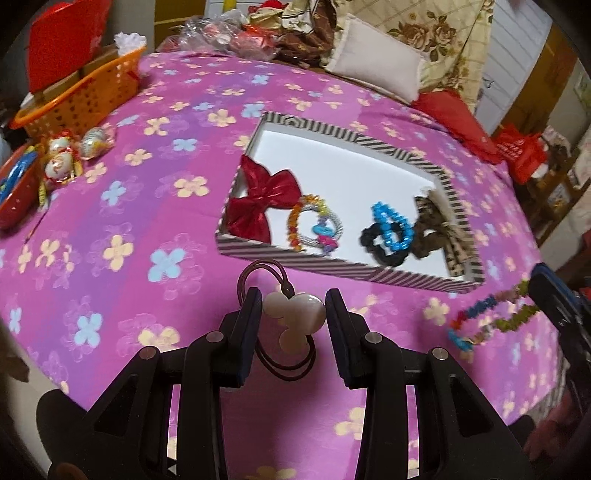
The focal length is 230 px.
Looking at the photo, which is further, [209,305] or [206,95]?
[206,95]

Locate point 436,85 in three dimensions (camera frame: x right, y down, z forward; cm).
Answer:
(68.0, -73.7, 72.4)

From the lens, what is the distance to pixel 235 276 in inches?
7.99

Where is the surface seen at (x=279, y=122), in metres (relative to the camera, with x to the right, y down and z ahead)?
(-0.020, -0.180, 0.311)

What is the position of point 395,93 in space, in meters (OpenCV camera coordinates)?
(0.415, -0.596, 0.706)

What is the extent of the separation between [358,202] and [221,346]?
0.25 metres

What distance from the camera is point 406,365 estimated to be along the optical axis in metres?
0.07

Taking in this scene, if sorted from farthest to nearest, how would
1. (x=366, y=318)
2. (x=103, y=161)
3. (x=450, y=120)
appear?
(x=450, y=120) > (x=103, y=161) > (x=366, y=318)

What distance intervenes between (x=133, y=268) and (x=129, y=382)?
0.551 ft

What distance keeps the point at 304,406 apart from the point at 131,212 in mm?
263

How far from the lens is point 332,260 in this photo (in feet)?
0.62

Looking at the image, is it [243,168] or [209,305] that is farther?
[243,168]

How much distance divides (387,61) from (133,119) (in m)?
0.92

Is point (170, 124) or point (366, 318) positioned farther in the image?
point (170, 124)

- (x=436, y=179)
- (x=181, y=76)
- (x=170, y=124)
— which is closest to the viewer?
(x=170, y=124)

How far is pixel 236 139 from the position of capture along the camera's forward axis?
306mm

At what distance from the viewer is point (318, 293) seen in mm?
211

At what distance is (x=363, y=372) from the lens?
65 mm

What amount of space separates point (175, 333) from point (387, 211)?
0.27 meters

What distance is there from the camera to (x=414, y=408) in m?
0.16

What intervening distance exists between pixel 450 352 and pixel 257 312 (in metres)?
0.25

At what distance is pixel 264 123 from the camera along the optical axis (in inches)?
12.05

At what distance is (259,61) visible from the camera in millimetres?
555
